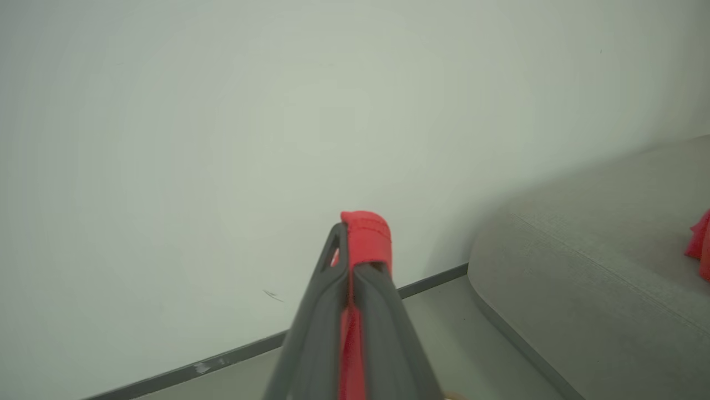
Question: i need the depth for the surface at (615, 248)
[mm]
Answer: About 397 mm

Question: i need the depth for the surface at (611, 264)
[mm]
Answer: About 387 mm

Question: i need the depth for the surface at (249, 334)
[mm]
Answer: About 609 mm

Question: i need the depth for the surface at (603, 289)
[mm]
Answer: About 387 mm

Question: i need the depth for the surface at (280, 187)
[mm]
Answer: About 470 mm

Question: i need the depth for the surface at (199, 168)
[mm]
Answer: About 408 mm

